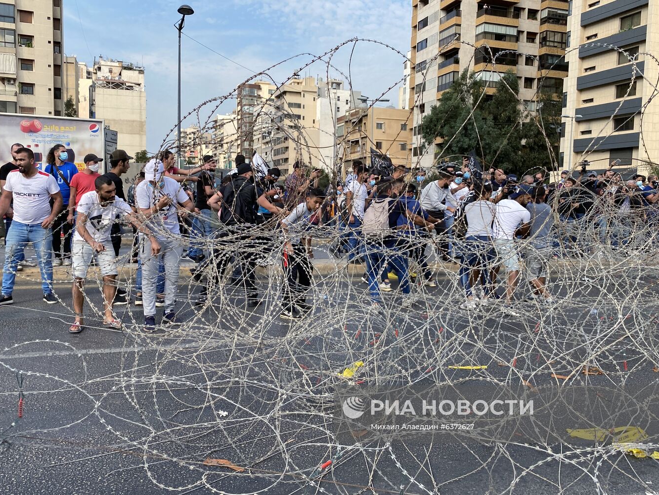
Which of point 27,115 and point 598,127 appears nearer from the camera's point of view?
point 27,115

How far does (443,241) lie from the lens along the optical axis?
11.4 feet

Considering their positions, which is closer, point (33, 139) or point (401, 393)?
point (401, 393)

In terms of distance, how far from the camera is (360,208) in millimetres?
6978

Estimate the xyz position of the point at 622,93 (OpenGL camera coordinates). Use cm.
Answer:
(2017, 1059, -3741)

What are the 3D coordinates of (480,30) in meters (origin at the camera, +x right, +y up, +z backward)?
(13.97, 20.09, -50.49)

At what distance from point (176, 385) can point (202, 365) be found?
2.48ft

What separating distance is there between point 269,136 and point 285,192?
0.57m

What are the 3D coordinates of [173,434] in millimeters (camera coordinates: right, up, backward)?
(-906, -1089, -3183)

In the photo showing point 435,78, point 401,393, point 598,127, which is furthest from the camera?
point 435,78

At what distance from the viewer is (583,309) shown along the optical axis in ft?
13.3

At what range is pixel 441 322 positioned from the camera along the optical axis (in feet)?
10.2

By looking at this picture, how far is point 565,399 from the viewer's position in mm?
3286

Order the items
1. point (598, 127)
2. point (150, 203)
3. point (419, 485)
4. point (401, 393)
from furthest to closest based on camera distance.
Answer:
point (598, 127) > point (150, 203) > point (401, 393) > point (419, 485)

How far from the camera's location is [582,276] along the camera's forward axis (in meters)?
3.70

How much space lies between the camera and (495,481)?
271 cm

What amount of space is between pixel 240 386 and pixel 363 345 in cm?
85

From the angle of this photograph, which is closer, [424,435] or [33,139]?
[424,435]

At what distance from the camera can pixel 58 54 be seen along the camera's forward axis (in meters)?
54.7

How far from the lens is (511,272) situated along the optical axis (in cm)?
359

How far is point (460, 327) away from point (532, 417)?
4.56 ft

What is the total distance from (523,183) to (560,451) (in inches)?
212

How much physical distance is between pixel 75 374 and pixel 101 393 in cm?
46
